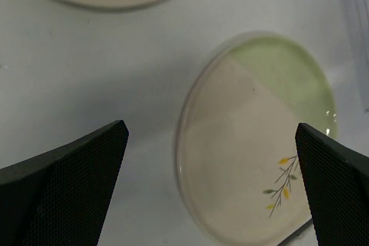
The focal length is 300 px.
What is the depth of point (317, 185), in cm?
11.5
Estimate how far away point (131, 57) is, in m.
0.219
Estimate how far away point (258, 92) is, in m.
0.294
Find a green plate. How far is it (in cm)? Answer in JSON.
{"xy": [253, 135], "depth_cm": 29.2}
